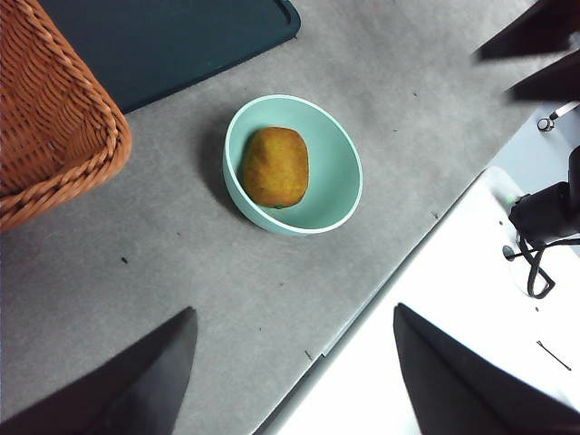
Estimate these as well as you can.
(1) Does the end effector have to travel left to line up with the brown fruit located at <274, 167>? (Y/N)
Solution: Y
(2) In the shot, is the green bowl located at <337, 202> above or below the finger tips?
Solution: The green bowl located at <337, 202> appears above the finger tips in the shot.
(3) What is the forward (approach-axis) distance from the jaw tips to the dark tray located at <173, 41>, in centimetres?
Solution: Roughly 29.8 centimetres ahead of the tips.
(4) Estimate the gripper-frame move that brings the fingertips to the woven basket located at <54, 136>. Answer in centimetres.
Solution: Shift 16.7 centimetres to the left, 2.4 centimetres up and 18.1 centimetres forward.
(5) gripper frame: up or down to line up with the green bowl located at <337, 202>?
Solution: For pointing at the green bowl located at <337, 202>, the required vertical shift in the gripper's own frame is down.
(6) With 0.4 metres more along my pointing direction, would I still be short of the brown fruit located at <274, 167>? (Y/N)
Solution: N
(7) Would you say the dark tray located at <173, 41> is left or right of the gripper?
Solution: The dark tray located at <173, 41>? left.
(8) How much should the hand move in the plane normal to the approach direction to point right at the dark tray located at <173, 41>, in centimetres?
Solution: The sideways and vertical offset from the gripper's axis to the dark tray located at <173, 41> is 11.2 centimetres to the left and 9.0 centimetres up.
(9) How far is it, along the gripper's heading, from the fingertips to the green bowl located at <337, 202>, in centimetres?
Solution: 23.2 centimetres from the fingertips.
